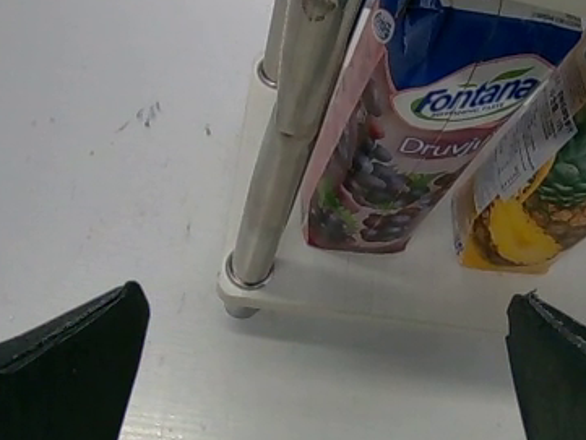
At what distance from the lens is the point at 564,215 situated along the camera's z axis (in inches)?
13.78

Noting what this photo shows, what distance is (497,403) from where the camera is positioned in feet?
1.517

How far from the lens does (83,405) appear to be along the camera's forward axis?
119 mm

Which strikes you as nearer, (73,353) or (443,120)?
(73,353)

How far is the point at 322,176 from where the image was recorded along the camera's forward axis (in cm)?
36.7

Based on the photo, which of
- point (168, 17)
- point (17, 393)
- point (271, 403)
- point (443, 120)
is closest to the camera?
point (17, 393)

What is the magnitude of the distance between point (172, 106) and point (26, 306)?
193 mm

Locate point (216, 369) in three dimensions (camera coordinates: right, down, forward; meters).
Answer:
(-0.052, 0.103, 0.444)

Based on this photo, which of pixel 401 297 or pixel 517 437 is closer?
pixel 401 297

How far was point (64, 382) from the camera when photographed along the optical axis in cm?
11.2

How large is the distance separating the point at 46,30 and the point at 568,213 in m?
0.438

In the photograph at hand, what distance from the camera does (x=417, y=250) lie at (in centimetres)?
43.5

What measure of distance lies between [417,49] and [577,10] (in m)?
0.079

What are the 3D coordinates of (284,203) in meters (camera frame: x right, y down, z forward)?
(-0.003, -0.008, 0.313)

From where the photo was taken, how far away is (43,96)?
1.695 ft

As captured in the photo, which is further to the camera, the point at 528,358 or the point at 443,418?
the point at 443,418

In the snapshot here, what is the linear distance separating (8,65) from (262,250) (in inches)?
11.78

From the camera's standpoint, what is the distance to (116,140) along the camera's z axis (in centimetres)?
51.0

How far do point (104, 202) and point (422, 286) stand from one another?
24.2 centimetres

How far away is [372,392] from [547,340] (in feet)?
1.156

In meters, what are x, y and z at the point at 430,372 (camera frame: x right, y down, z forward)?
(0.103, 0.114, 0.466)

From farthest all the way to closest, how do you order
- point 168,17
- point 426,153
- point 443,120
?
point 168,17
point 426,153
point 443,120

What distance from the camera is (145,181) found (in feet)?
1.637
